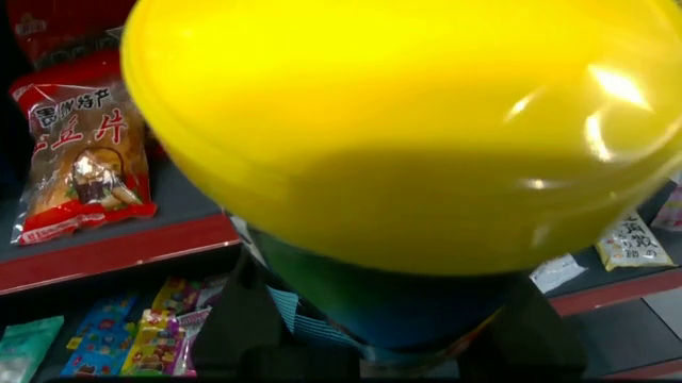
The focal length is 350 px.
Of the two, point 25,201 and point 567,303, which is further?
point 567,303

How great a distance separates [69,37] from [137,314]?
59.9 cm

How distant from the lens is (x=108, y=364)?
72.8 centimetres

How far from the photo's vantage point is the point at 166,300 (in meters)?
0.825

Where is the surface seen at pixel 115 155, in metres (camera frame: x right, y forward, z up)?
(-0.295, 0.441, 0.057)

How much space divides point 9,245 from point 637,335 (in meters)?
1.474

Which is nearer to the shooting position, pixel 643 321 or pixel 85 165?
pixel 85 165

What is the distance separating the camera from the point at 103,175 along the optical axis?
430 mm

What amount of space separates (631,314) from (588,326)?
14.4cm

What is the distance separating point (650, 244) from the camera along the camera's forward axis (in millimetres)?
756

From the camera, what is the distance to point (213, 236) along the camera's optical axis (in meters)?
0.417

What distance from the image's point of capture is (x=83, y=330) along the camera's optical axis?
0.797 meters

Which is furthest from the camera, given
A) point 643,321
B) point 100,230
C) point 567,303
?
point 643,321

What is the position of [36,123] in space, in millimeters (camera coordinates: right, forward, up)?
(-429, 475, 106)

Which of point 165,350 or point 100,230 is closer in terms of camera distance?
point 100,230

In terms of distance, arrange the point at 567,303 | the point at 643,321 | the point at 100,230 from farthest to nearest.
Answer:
the point at 643,321 → the point at 567,303 → the point at 100,230

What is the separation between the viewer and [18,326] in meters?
0.863

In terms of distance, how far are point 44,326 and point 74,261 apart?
0.630 metres

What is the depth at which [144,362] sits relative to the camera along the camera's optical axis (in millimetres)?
710

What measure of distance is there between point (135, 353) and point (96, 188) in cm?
47.5

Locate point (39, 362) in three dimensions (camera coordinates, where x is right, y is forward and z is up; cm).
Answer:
(-70.8, 79.7, -37.8)

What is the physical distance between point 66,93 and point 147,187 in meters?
0.190

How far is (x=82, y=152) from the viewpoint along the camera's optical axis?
1.441 feet
